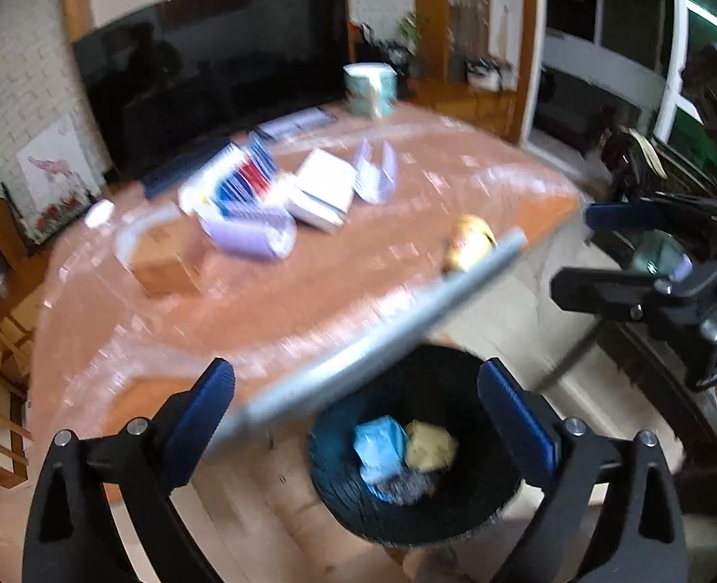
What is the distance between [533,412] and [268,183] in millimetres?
290

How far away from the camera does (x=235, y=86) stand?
1025 millimetres

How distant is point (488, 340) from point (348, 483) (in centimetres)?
88.6

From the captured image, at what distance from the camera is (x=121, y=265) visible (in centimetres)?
26.5

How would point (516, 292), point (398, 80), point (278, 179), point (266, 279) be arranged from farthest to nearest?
1. point (398, 80)
2. point (516, 292)
3. point (278, 179)
4. point (266, 279)

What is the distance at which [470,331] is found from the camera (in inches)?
43.25

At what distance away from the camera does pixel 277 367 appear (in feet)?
0.62

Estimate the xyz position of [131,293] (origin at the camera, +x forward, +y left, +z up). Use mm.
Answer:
(239, 222, -4)

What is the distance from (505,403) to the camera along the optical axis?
87mm

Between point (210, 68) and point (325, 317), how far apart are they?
1.30 m

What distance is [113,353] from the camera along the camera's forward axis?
19.5cm

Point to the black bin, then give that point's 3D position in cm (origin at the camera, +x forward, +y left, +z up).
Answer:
(348,499), at (29.0, 1.1, -23.6)

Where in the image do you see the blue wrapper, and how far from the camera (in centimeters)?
[380,442], 39.1 centimeters

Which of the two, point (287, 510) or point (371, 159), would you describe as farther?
point (287, 510)

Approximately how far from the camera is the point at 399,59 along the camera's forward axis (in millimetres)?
1305

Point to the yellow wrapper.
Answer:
[430,450]

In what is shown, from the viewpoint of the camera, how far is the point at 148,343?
20.2 cm

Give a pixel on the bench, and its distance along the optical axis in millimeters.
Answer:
(278, 315), 218 millimeters

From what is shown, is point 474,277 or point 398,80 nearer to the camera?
point 474,277

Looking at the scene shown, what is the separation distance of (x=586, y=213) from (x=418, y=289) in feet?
0.45

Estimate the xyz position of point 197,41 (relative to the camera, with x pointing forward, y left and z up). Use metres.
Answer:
(0.785, 0.644, 0.999)
